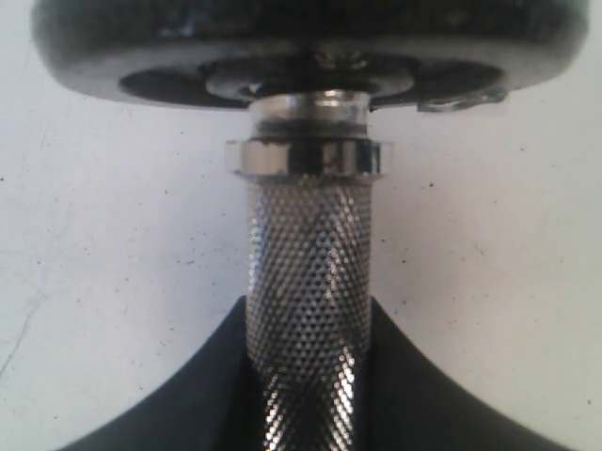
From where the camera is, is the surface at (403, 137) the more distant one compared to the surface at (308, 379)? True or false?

True.

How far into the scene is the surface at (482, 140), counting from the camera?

14.9 centimetres.

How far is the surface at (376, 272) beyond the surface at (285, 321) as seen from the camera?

7.0 centimetres.

